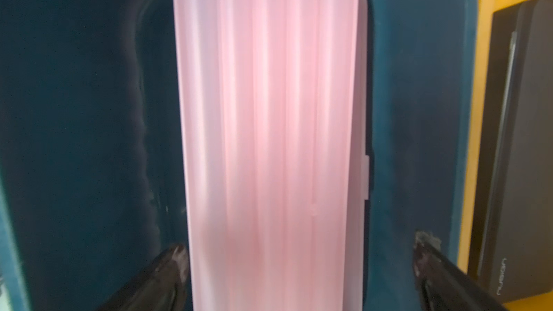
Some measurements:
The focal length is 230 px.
Query: Would moving the gripper 60 millimeters in its pointing direction leave it still before the ribbed pink case near x=269, y=122?
[A] Yes [B] No
Result: [B]
Query: Would moving the gripper 130 millimeters in its pointing direction leave it still before the black case near x=540, y=144?
[A] No [B] Yes
Result: [A]
Query: Q: in the end effector's frame, how should the end effector translate to align with the black case near x=540, y=144?
[A] right 161 millimeters; up 6 millimeters [B] left 161 millimeters; up 6 millimeters
Result: [A]
Query: Teleop check: in the wrist view, should I jog up or down to line up with the ribbed pink case near x=269, y=122, and how far?
[A] down 43 millimeters [B] up 43 millimeters
Result: [B]
Query: Which side would I find the ribbed pink case near x=269, y=122 on relative to my fingers, left or right?
[A] right [B] left
Result: [B]
